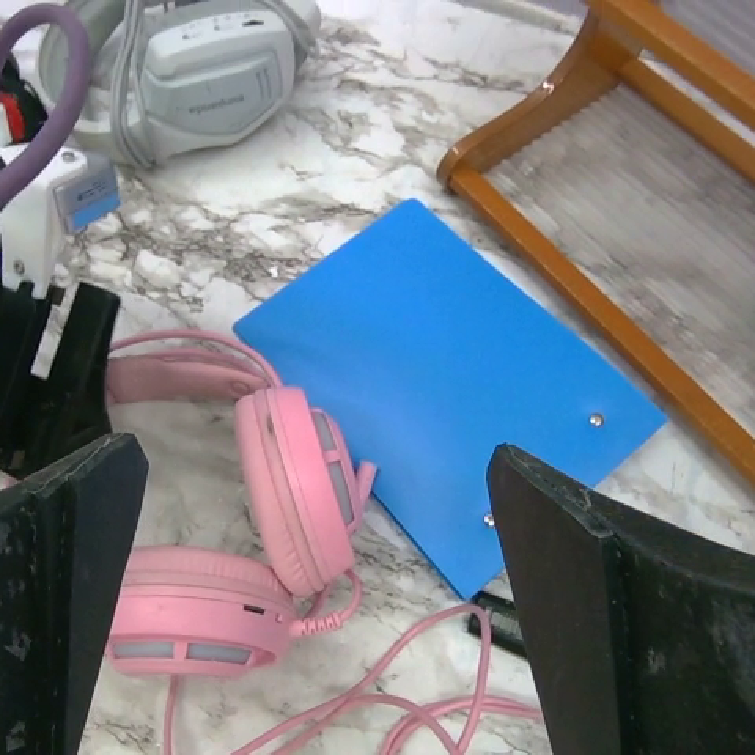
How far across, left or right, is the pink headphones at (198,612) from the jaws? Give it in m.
0.050 m to the left.
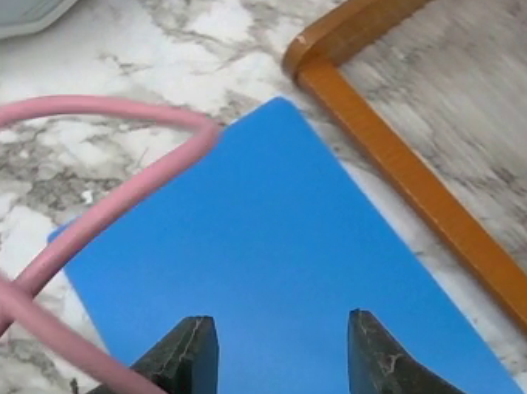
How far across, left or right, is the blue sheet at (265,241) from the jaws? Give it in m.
0.018 m to the left.
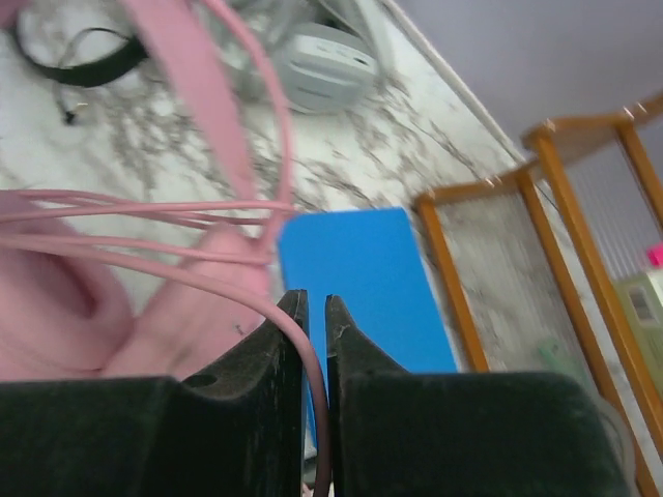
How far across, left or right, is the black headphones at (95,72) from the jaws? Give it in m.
0.210 m to the left.
